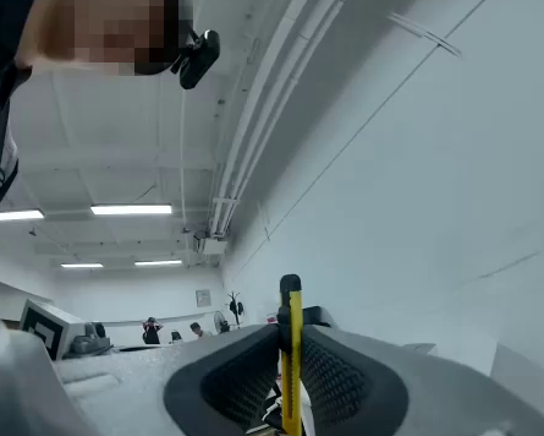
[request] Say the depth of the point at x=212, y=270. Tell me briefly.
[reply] Around 5.37 m.
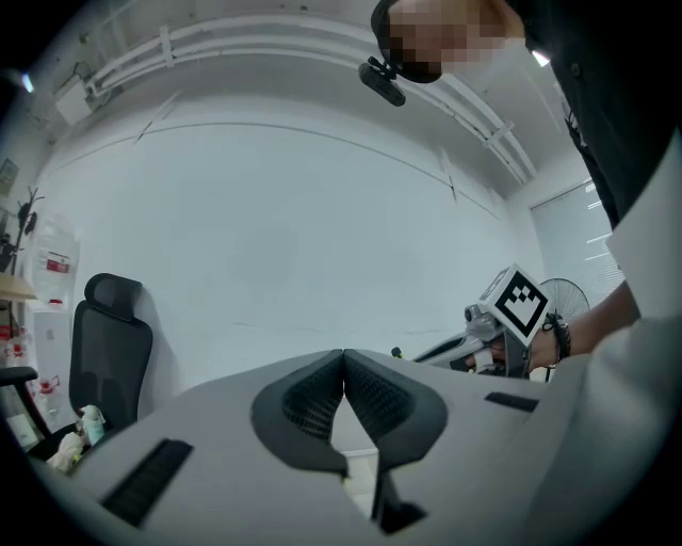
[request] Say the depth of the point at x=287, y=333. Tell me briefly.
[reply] Around 0.55 m.
